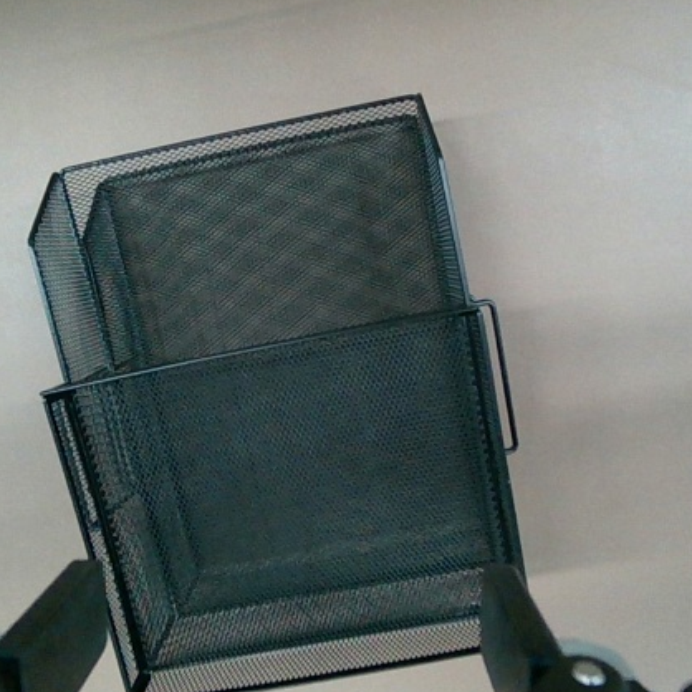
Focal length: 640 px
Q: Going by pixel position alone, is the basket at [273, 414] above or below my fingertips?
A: In the picture, the basket at [273, 414] is above the fingertips.
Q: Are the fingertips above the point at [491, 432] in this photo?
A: No.
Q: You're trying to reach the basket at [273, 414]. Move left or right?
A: Confirmed: left.
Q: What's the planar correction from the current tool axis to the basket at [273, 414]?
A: Shift 3.9 cm to the left and 3.3 cm down.
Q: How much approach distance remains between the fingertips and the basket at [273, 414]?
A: Roughly 34.0 cm ahead of the tips.
